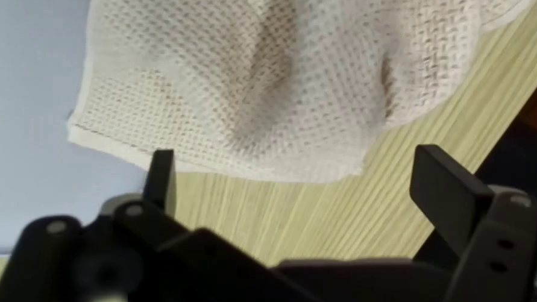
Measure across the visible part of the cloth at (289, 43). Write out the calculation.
True span: about 19.8 cm
Edge pixels: (86, 43), (477, 43)
Span in pixels = 477 - 86 = 391 px
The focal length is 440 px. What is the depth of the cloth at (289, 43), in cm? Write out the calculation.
Distance = focal length * true span / span in pixels = 440 * 19.8 / 391 = 22.3 cm
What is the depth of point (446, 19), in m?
0.21
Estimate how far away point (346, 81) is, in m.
0.20
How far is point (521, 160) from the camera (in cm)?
53.1
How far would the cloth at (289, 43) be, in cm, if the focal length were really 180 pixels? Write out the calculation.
Distance = focal length * true span / span in pixels = 180 * 19.8 / 391 = 9.1 cm
